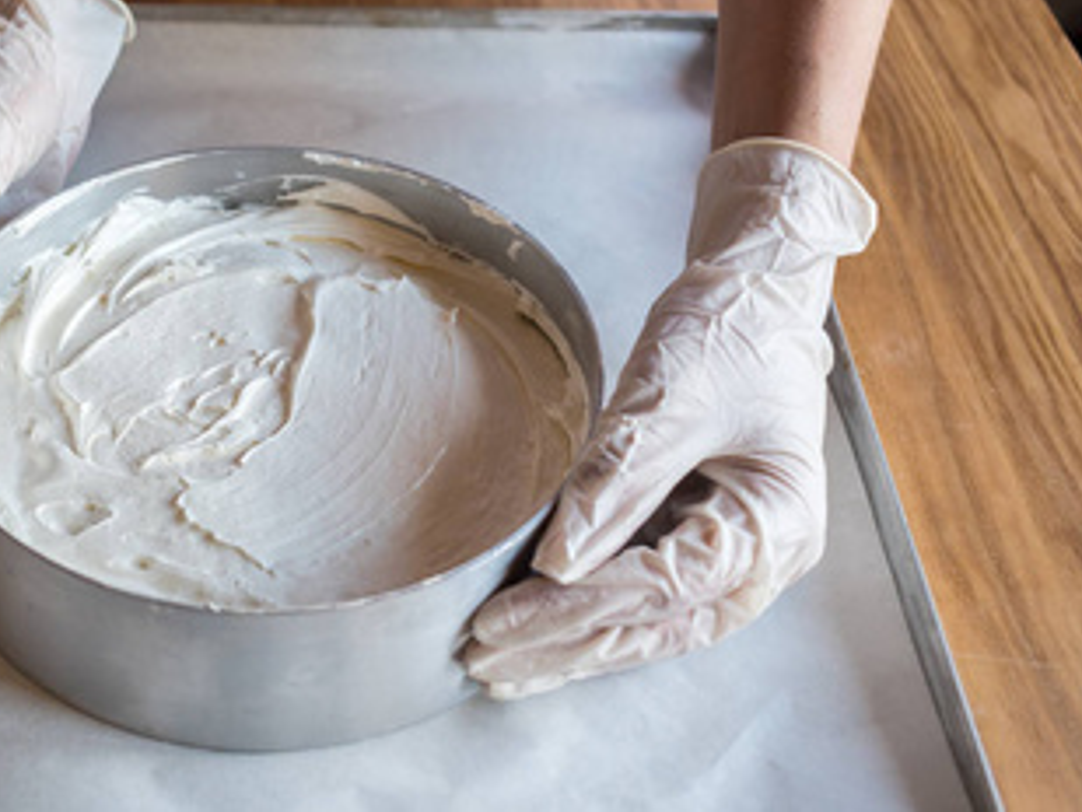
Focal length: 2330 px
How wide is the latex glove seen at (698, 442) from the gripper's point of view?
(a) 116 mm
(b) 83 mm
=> (b) 83 mm
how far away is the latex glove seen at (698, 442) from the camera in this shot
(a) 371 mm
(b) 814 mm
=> (b) 814 mm
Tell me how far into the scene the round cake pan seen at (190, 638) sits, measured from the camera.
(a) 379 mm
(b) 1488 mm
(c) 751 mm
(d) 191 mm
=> (c) 751 mm
